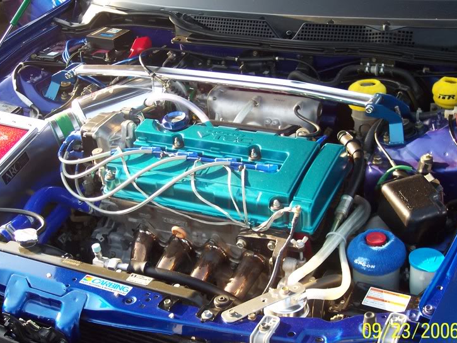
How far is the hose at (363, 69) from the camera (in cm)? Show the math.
Edge pixels: (290, 72), (422, 92)
True span ≈ 32.9 cm
Apparent span = sqrt((422 - 290)^2 + (92 - 72)^2) = 134 px
Focal length ≈ 740 px
Distance from the camera = focal length * true span / apparent span = 740 * 32.9 / 134 = 181.7 cm
